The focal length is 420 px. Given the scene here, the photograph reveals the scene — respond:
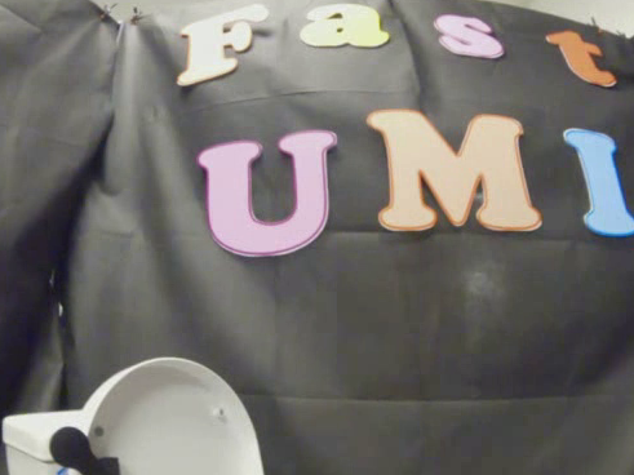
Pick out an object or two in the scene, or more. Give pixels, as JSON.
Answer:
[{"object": "lid", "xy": [185, 465]}]

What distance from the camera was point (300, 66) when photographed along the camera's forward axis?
100.3 centimetres

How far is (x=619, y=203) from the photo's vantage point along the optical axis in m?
0.82

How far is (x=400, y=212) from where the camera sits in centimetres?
85.5

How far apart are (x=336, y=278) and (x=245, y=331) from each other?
0.22m

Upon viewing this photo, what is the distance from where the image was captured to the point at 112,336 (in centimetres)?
83.6

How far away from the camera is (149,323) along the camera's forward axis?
849mm

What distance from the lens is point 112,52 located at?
1093 millimetres

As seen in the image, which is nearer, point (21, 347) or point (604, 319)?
point (21, 347)

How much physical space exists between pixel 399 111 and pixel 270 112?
29.3 centimetres

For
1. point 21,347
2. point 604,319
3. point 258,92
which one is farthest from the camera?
point 258,92

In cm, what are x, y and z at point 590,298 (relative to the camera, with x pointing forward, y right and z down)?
(76.9, 59.0, 10.8)

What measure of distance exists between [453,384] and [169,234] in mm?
714

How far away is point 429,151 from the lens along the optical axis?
881mm

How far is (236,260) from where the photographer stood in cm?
89.0

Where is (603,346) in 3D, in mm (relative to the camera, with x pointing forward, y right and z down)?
(741, 630, 221)

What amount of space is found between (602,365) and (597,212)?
388 mm

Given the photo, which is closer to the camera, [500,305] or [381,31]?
[500,305]
